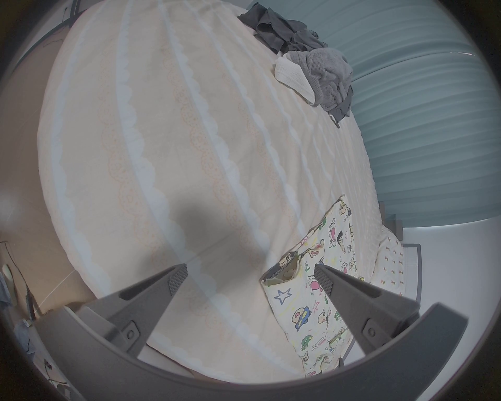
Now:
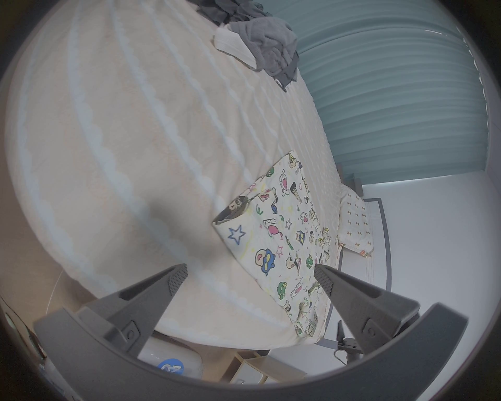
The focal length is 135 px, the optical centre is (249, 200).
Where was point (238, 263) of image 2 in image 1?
[275, 318]
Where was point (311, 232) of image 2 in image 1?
hidden
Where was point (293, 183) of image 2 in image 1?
[340, 232]
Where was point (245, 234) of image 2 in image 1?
[290, 295]
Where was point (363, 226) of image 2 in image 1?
[398, 275]
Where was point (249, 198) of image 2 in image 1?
[299, 253]
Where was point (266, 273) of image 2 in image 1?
[298, 329]
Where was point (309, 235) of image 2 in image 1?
hidden
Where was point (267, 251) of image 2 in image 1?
[305, 308]
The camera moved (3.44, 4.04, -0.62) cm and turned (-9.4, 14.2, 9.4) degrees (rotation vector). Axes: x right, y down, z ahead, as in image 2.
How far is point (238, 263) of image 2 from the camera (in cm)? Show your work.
Match in image 1: (275, 318)
Lens distortion: too large to triangulate
Depth ≈ 18.9 cm
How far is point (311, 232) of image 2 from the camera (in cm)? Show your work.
Match in image 1: hidden, so can't triangulate
Depth ≈ 43.4 cm
